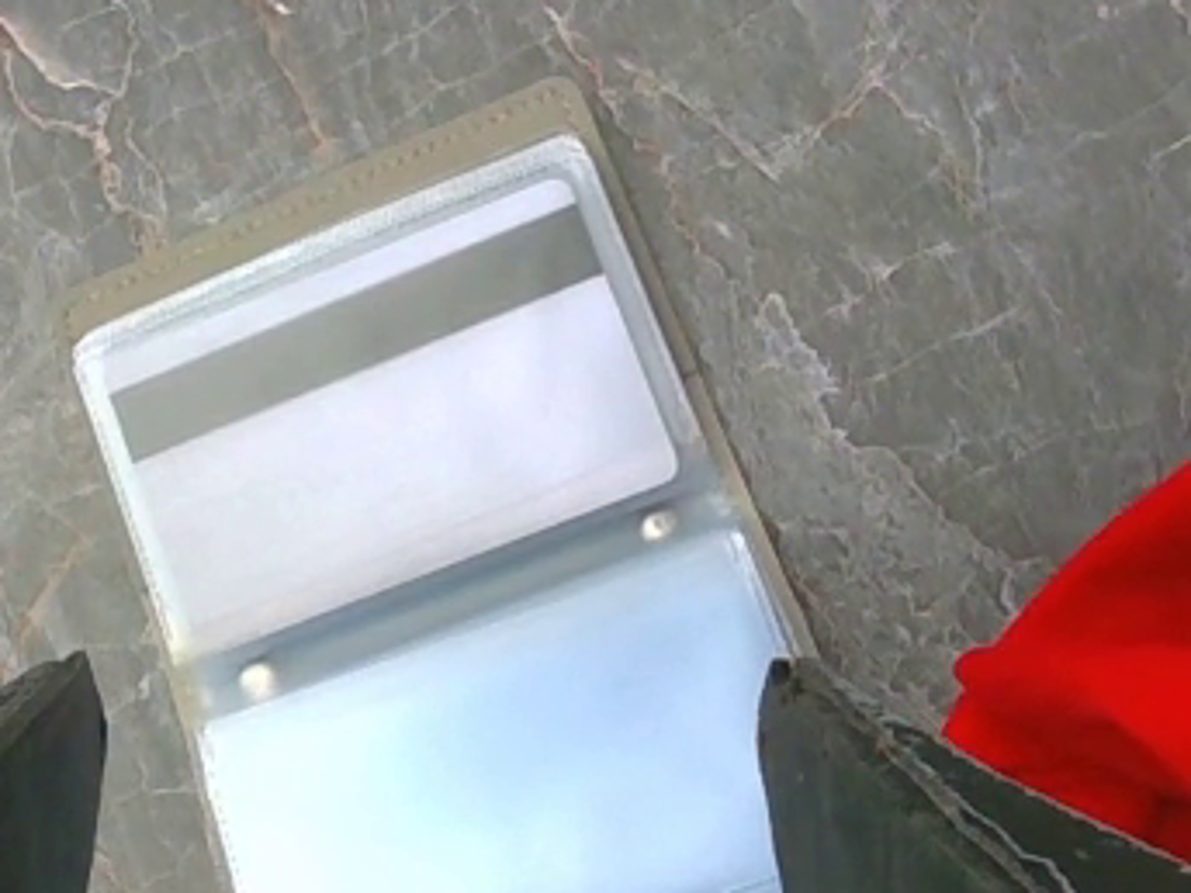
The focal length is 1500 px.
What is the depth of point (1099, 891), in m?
0.087
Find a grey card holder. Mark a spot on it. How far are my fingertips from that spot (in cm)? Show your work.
Where the fingertips would meet: at (426, 689), depth ≈ 15.0 cm
Grey card holder: at (476, 617), depth ≈ 24.3 cm
Ahead = object depth - fingertip depth = 24.3 - 15.0 = 9.3 cm
Right of the fingertips ≈ 0.7 cm
Down from the fingertips ≈ -0.1 cm
Total distance = √(ahead² + right² + down²) = √(9.3² + 0.7² + (-0.1)²) = 9.3 cm
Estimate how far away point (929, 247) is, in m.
0.251
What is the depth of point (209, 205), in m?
0.276
